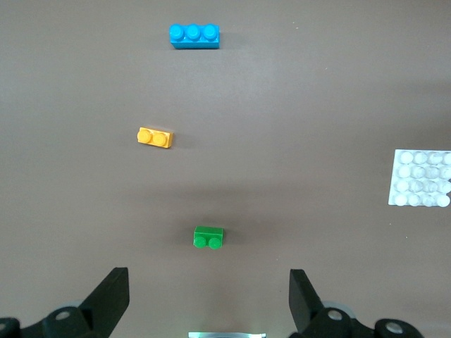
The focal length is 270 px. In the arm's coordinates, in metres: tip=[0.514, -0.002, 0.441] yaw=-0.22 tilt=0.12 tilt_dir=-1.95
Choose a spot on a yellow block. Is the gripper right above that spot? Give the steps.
Yellow block: pixel (156, 137)
Where the gripper would land: (226, 159)
Error right in the image ~ -0.140 m
Error up in the image ~ 0.053 m
Image right, in the arm's axes = (cos(yaw), sin(yaw)) = (cos(-0.22), sin(-0.22)) = (0.976, -0.218)
Image up, in the arm's axes = (-sin(yaw), cos(yaw)) = (0.218, 0.976)
Move = error right * image right + error up * image up = -0.140 * (0.976, -0.218) + 0.053 * (0.218, 0.976) = (-0.125, 0.082) m
Goal = tip + move = (0.514, -0.002) + (-0.125, 0.082) = (0.389, 0.080) m
Distance to move = sqrt((-0.125)**2 + 0.082**2) = 0.149 m
Lined up (within 0.02 m)? 0.149 >= 0.02, so no
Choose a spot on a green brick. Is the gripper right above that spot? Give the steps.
Green brick: pixel (209, 238)
Where the gripper would land: (226, 159)
Error right in the image ~ -0.039 m
Error up in the image ~ -0.165 m
Image right, in the arm's axes = (cos(yaw), sin(yaw)) = (cos(-0.22), sin(-0.22)) = (0.976, -0.218)
Image up, in the arm's axes = (-sin(yaw), cos(yaw)) = (0.218, 0.976)
Move = error right * image right + error up * image up = -0.039 * (0.976, -0.218) + (-0.165) * (0.218, 0.976) = (-0.074, -0.153) m
Goal = tip + move = (0.514, -0.002) + (-0.074, -0.153) = (0.440, -0.155) m
Distance to move = sqrt((-0.074)**2 + (-0.153)**2) = 0.170 m
Lined up (within 0.02 m)? 0.170 >= 0.02, so no
